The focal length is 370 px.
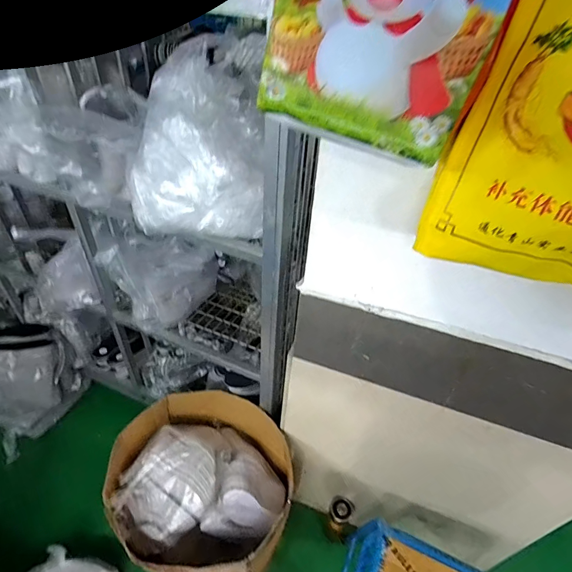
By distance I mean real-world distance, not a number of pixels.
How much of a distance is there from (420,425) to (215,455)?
0.542 meters

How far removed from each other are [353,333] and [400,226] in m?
0.250

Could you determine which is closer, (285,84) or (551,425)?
(285,84)

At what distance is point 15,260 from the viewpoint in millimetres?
1253

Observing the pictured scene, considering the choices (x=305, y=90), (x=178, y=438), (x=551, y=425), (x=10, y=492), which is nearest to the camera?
(x=305, y=90)

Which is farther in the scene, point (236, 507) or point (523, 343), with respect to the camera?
point (236, 507)

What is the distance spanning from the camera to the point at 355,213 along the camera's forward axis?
56.4 centimetres

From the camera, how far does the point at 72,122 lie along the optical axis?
0.738 meters

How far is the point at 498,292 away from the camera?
54.0 cm

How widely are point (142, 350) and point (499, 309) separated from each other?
3.748ft

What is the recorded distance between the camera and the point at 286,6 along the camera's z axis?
1.042 feet

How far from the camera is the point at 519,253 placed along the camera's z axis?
0.377 metres

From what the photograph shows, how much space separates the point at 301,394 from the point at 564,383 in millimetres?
523

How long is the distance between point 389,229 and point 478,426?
0.465 metres

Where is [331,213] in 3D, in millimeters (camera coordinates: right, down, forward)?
(72, -115, 580)

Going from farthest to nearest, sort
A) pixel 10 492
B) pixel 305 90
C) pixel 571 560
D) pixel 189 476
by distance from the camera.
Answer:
pixel 10 492 → pixel 571 560 → pixel 189 476 → pixel 305 90

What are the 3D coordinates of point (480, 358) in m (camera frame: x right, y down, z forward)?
(0.339, 0.125, 0.636)

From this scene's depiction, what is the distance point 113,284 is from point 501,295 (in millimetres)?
927

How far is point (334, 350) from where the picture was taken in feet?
2.464

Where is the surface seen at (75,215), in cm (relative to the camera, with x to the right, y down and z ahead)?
(-50.3, -16.8, 87.3)

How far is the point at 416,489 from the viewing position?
3.245ft

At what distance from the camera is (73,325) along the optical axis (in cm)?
132.8

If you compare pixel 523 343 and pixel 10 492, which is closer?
pixel 523 343
